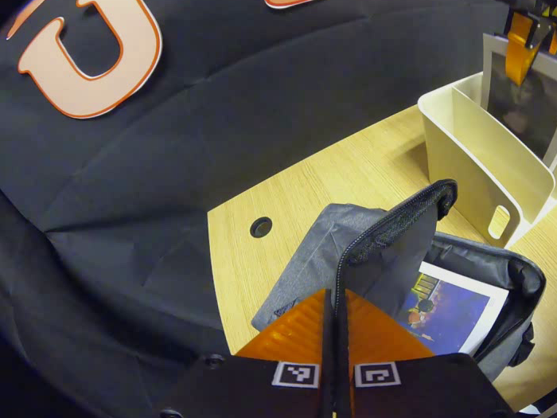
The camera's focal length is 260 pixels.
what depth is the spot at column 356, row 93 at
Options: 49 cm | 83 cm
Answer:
49 cm
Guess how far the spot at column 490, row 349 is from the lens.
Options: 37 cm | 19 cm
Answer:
19 cm
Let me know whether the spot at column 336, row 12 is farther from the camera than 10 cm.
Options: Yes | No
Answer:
Yes
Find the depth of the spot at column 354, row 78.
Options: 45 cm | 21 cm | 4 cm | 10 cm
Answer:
45 cm
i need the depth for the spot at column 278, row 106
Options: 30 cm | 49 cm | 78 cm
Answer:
49 cm
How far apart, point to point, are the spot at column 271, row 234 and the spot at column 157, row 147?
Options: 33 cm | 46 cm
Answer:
33 cm
